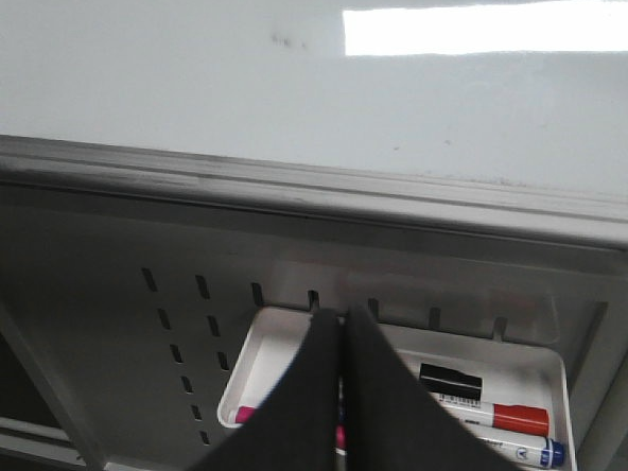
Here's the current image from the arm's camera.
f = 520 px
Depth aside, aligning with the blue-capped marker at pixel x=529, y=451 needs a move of one hundred six millimetres right and one hundred sixty-two millimetres down.
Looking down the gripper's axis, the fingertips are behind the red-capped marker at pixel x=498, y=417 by one hundred forty-four millimetres.
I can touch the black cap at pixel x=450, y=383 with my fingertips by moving sixty-eight millimetres right, one hundred forty-eight millimetres down and one hundred sixty-seven millimetres forward.
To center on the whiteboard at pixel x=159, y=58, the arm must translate left.
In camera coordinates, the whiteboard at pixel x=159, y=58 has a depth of two hundred fifty-two millimetres.
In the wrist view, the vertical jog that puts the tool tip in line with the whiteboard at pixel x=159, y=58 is forty-nine millimetres up.
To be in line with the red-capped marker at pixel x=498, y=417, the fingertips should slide ninety-two millimetres right.
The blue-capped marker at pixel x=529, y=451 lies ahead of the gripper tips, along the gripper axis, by one hundred twenty-seven millimetres.
